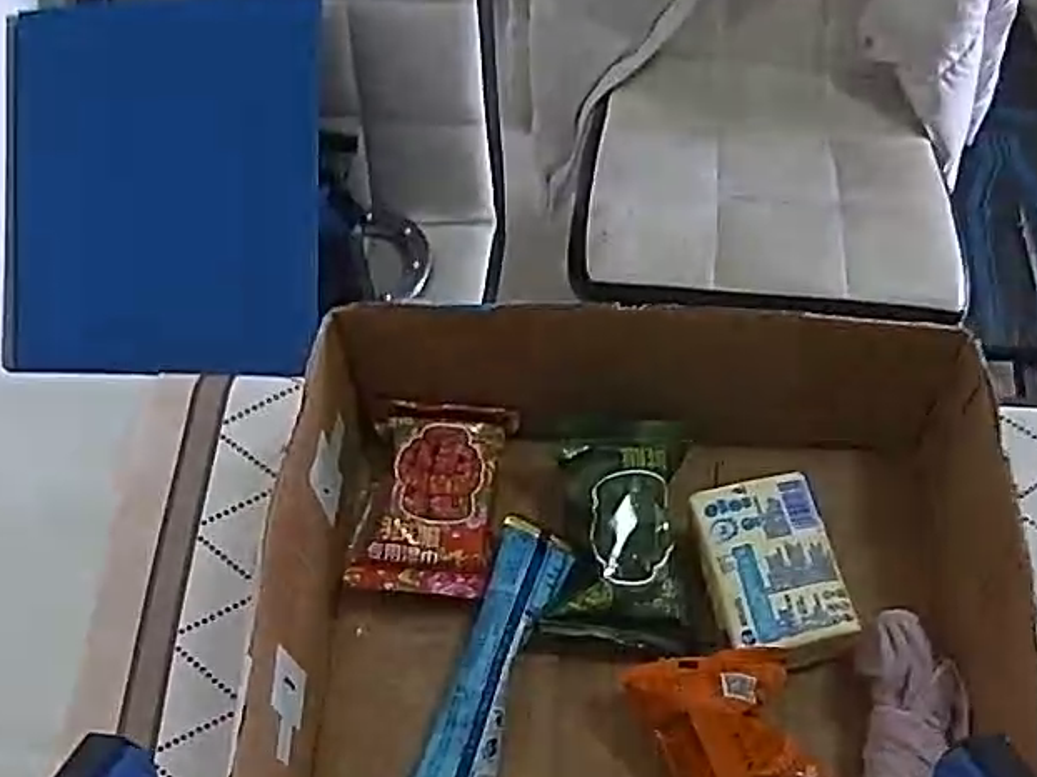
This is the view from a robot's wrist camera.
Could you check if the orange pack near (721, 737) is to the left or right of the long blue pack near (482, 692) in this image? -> right
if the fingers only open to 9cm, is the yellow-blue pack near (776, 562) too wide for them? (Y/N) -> N
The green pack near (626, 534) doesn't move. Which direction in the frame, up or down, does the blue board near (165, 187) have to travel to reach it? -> down
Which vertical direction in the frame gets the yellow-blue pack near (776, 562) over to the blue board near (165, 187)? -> up
